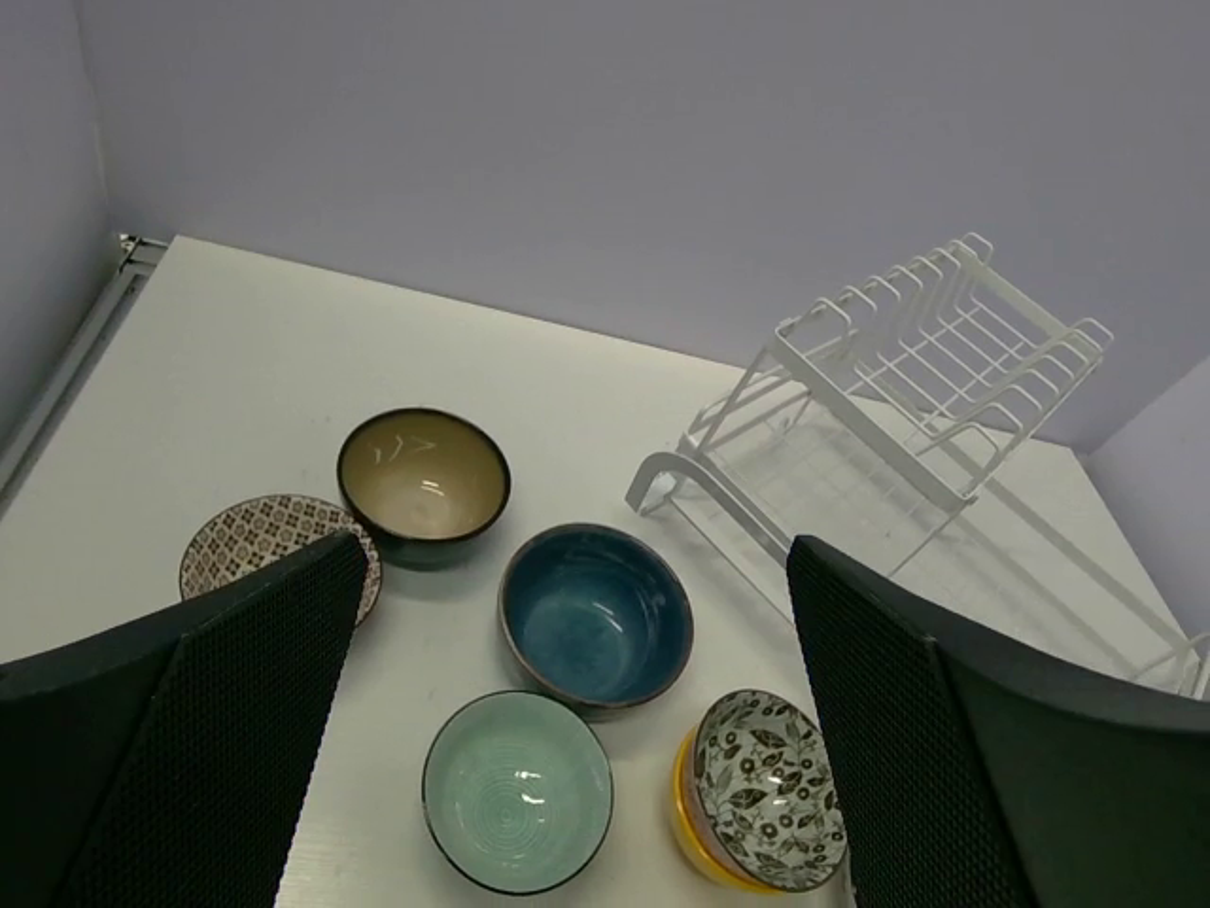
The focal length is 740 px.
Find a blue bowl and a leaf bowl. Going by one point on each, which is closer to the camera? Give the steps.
Blue bowl: pixel (594, 610), depth ≈ 57.2 cm
Leaf bowl: pixel (762, 774), depth ≈ 50.1 cm
Compare the depths: 50.1 < 57.2
Closer to the camera: leaf bowl
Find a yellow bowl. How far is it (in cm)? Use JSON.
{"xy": [687, 837], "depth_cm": 46.2}
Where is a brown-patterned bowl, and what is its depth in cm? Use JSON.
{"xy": [258, 530], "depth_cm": 48.9}
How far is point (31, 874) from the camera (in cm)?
6.8
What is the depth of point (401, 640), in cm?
51.7
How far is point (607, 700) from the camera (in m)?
0.476
